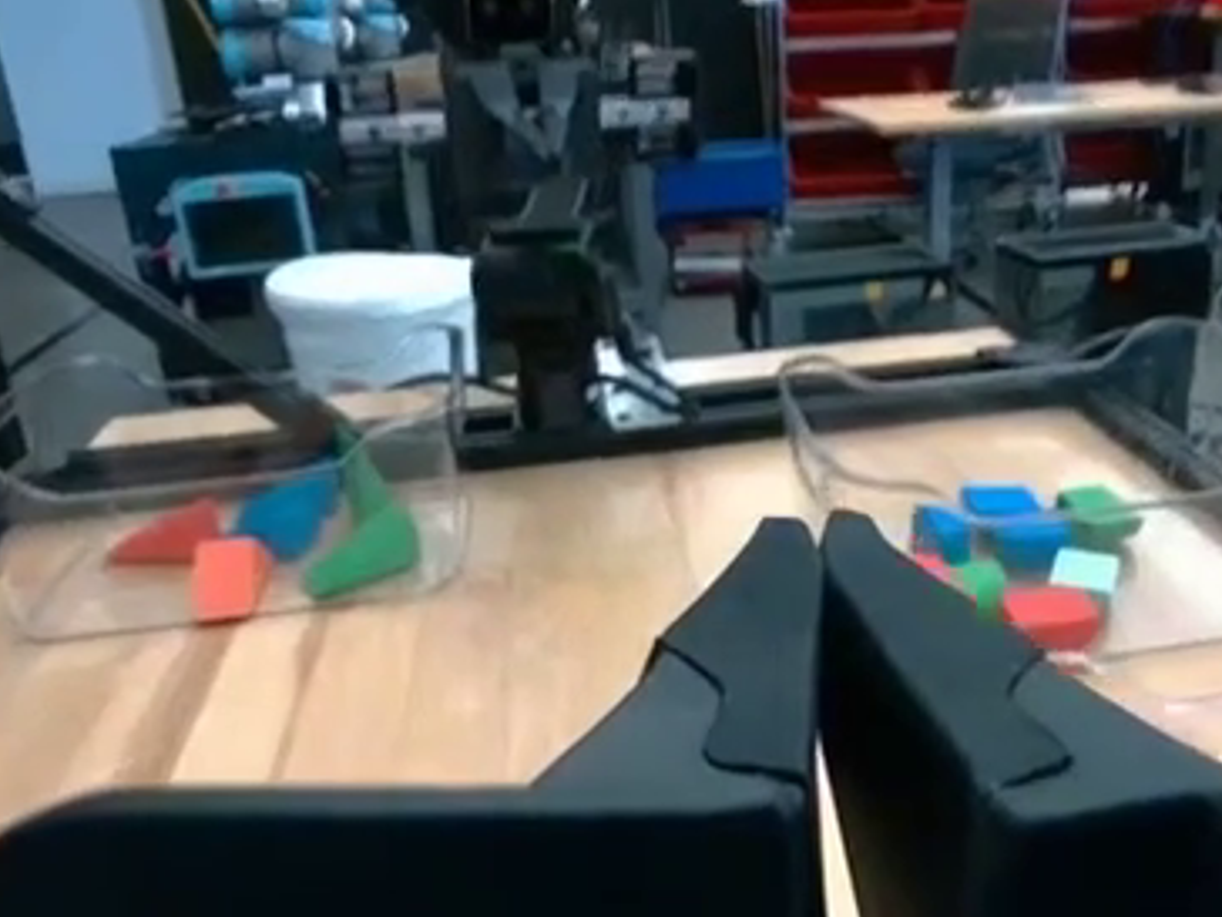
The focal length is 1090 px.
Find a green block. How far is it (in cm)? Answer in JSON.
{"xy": [377, 552], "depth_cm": 56.7}
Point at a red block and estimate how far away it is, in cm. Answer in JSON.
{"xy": [159, 545], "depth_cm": 54.6}
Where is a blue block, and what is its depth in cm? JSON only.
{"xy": [287, 512], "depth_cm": 54.7}
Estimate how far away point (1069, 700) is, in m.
0.068
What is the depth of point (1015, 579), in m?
0.524
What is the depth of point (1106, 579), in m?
0.525
